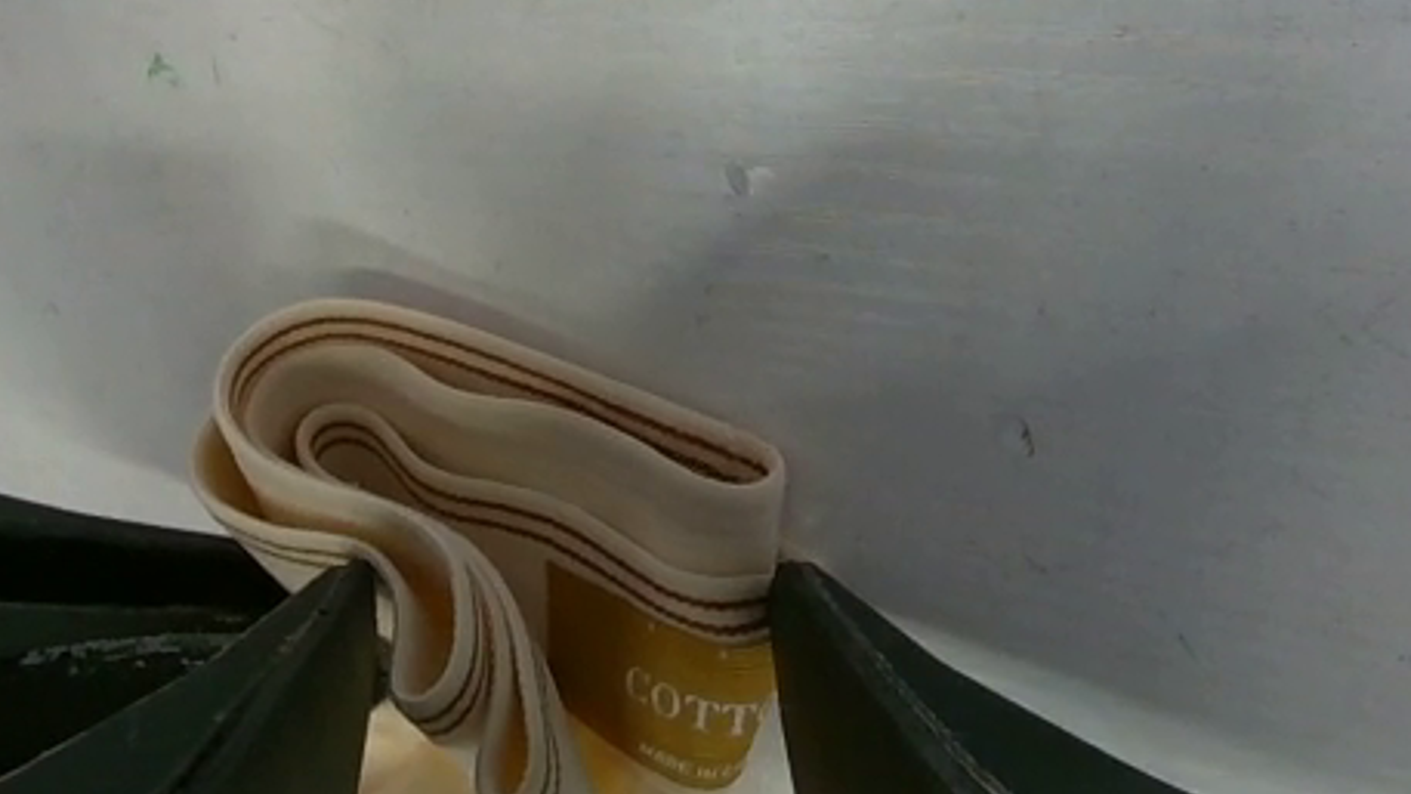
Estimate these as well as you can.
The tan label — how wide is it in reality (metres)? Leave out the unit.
0.028
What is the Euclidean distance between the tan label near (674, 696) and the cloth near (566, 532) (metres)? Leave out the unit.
0.025
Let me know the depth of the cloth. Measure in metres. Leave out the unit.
0.152
